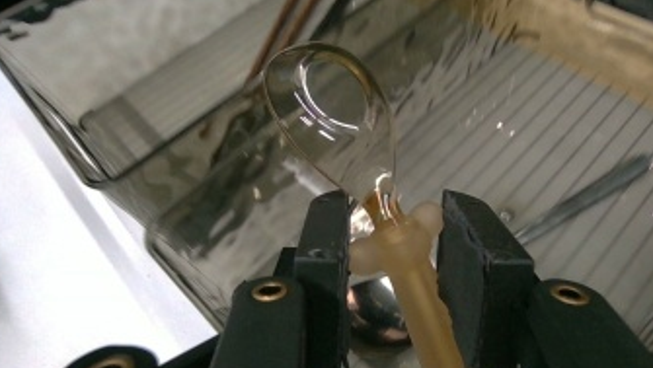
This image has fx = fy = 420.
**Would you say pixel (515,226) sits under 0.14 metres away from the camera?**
no

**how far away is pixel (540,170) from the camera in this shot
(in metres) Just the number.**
0.219

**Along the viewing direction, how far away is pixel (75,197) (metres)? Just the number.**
0.267

